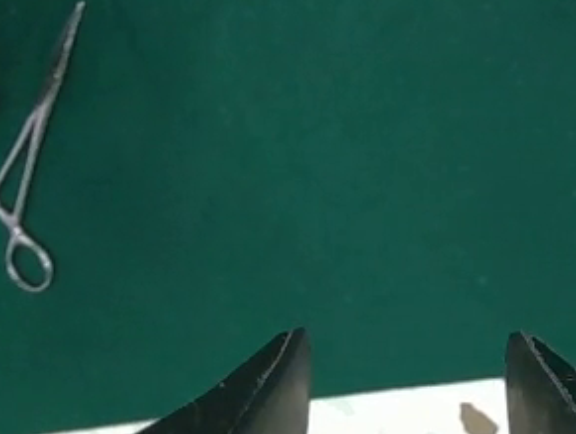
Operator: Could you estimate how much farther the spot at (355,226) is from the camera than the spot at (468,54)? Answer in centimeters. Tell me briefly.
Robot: Roughly 4.9 centimeters.
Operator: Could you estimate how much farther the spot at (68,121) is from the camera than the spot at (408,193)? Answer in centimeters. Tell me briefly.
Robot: Roughly 7.2 centimeters.
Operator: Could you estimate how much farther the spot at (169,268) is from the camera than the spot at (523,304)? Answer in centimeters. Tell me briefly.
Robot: Roughly 8.5 centimeters.
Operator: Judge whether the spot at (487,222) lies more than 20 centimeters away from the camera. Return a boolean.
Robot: true
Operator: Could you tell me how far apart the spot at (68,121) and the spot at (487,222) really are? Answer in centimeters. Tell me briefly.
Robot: approx 19.1 centimeters
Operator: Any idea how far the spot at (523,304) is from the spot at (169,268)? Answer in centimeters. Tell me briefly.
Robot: ~16.4 centimeters
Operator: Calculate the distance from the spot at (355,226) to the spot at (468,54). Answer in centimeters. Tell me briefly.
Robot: Close to 8.3 centimeters.
